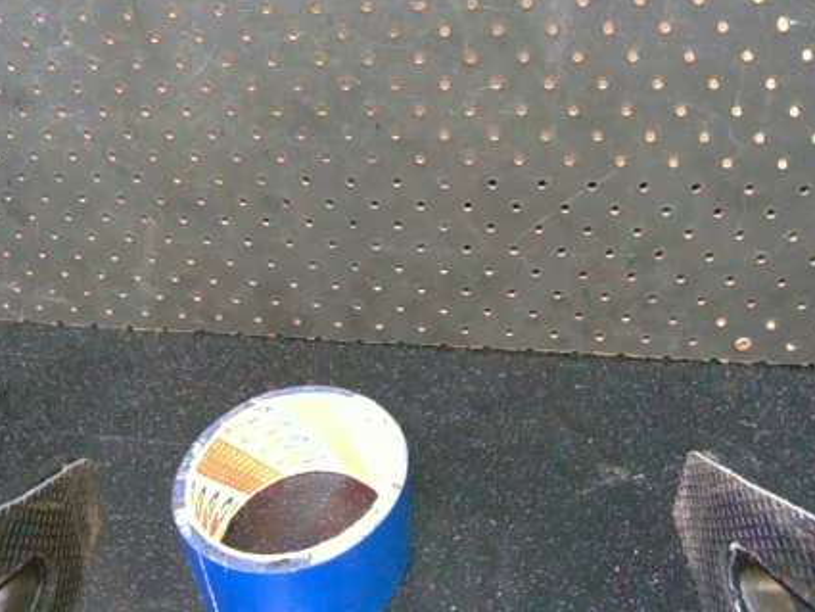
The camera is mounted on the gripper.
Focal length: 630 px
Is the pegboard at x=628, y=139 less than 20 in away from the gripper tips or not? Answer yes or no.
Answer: Yes.
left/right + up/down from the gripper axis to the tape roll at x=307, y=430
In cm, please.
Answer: It's 3.9 cm to the left and 12.2 cm down in the gripper's frame.
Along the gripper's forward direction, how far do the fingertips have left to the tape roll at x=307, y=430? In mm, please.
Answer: 140 mm forward.
